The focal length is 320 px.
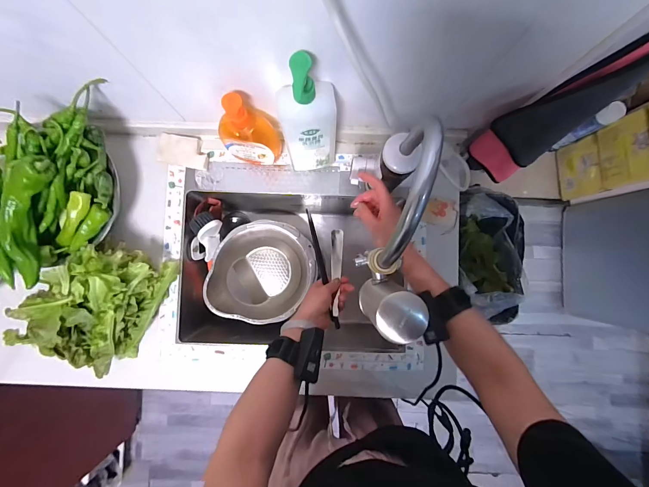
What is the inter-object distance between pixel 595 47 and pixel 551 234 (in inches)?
48.68

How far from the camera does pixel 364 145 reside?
652mm

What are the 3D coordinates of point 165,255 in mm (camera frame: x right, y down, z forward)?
(-322, 25, 644)

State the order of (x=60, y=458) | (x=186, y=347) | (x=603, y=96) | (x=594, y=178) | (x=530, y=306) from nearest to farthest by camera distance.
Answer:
(x=603, y=96)
(x=186, y=347)
(x=60, y=458)
(x=594, y=178)
(x=530, y=306)

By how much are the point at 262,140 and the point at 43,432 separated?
1036 mm

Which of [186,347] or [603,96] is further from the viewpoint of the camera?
[186,347]

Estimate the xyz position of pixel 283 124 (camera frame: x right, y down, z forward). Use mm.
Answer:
(-63, -183, 490)

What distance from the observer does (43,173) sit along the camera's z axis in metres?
0.48

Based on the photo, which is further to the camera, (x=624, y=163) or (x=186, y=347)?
(x=624, y=163)

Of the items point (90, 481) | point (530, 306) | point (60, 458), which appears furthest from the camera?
point (530, 306)

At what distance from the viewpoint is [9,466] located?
822mm

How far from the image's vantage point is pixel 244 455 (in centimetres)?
35.2

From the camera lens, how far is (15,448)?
0.84m

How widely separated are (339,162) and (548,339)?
1.31 metres

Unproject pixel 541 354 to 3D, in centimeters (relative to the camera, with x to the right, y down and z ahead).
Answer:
(91.8, 46.9, 134.8)

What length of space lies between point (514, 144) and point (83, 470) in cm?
151.4

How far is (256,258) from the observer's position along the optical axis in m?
0.82

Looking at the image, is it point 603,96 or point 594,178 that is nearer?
point 603,96

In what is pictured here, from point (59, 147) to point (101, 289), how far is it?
23.1cm

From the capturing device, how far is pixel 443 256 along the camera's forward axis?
0.64 meters

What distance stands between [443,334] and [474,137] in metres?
0.39

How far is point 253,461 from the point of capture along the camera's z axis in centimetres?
34.8

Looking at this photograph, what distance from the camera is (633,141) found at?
3.400 feet
